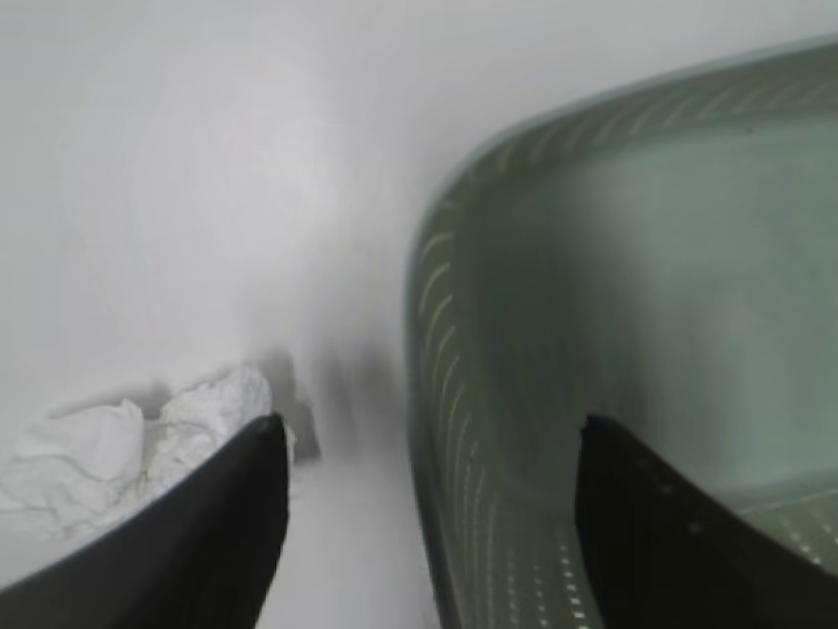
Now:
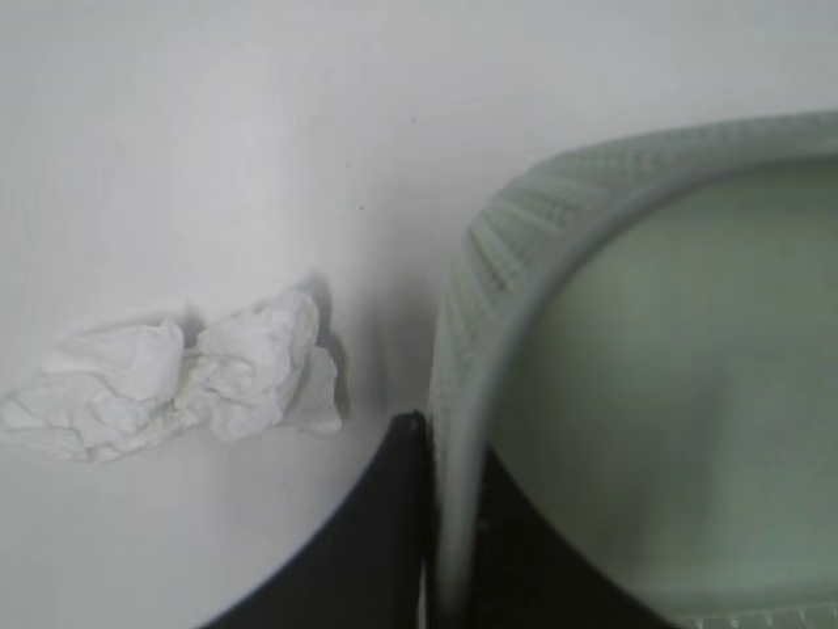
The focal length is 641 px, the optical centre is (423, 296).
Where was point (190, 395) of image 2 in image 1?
[159, 466]
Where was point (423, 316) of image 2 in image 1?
[385, 367]
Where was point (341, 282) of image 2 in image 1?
[298, 341]
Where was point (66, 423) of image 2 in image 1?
[43, 505]
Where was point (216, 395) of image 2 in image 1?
[182, 465]
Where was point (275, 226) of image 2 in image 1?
[227, 292]
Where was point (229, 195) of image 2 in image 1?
[178, 267]
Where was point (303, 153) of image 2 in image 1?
[246, 218]
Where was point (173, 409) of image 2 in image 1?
[146, 479]
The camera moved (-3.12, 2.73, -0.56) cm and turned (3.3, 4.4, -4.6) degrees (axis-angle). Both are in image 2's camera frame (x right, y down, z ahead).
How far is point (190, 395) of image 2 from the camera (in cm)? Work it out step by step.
In image 1: (159, 466)
Lens distortion: small
With the camera's turn undone = (159, 466) rotated by (-3.3, -4.4, 4.6) degrees = (79, 488)
Disparity in x = 79 - 190 = -111 px
Pixels from centre = 79 - 423 = -344 px
Depth = (focal length × move right - pixels from centre × move ahead) / disparity = (641 × (-3.12) - (-344) × (-0.56)) / (-111) = (-1999.92 - 192.64) / (-111) = -2192.56 / (-111) = 19.8 cm
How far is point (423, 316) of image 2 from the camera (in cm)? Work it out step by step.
In image 1: (385, 367)
Lens distortion: small
With the camera's turn undone = (385, 367) rotated by (-3.3, -4.4, 4.6) degrees = (328, 400)
Disparity in x = 328 - 423 = -95 px
Pixels from centre = 328 - 423 = -95 px
Depth = (focal length × move right - pixels from centre × move ahead) / disparity = (641 × (-3.12) - (-95) × (-0.56)) / (-95) = (-1999.92 - 53.2) / (-95) = -2053.12 / (-95) = 21.6 cm
